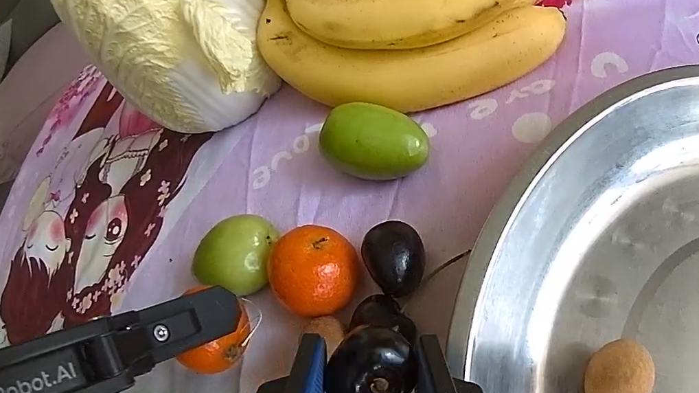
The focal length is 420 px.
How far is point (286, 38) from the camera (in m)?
0.214
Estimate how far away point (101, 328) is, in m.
0.086
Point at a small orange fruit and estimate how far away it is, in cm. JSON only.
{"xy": [313, 264], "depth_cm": 17.4}
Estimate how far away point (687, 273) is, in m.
0.133
